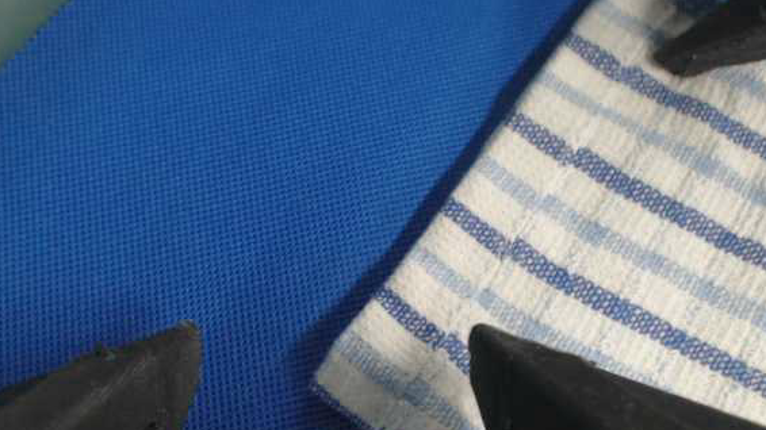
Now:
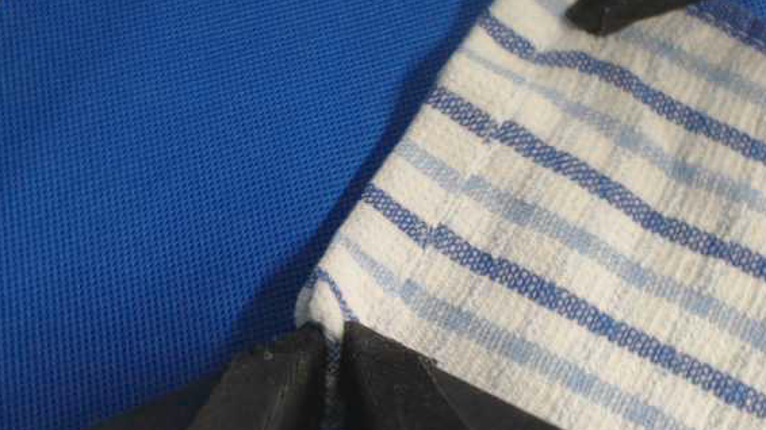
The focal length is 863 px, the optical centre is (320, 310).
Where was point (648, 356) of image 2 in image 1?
[720, 369]
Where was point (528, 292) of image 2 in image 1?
[602, 308]
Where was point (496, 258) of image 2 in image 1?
[571, 274]
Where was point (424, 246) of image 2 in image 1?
[501, 258]
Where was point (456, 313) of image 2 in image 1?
[534, 323]
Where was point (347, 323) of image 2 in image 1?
moved
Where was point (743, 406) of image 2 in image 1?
out of view
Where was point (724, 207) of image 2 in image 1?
out of view
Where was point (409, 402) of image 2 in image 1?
on the gripper
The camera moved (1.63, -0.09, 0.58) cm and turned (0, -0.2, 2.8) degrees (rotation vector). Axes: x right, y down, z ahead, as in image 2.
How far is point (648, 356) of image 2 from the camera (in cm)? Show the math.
Match in image 1: (720, 369)
Lens distortion: small
Corrected for the turn = (720, 369) rotated by (0, 0.2, -2.8) degrees = (726, 349)
Disparity in x = 726 - 648 = 78 px
Pixels from centre = 726 - 320 = 406 px
Depth = (focal length × move right - pixels from centre × move ahead) / disparity = (863 × 1.63 - 406 × 0.58) / 78 = (1406.69 - 235.48) / 78 = 1171.21 / 78 = 15.0 cm
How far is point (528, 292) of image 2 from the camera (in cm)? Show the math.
Match in image 1: (602, 308)
Lens distortion: small
Corrected for the turn = (602, 308) rotated by (0, 0.2, -2.8) degrees = (605, 294)
Disparity in x = 605 - 528 = 77 px
Pixels from centre = 605 - 320 = 285 px
Depth = (focal length × move right - pixels from centre × move ahead) / disparity = (863 × 1.63 - 285 × 0.58) / 77 = (1406.69 - 165.3) / 77 = 1241.39 / 77 = 16.1 cm
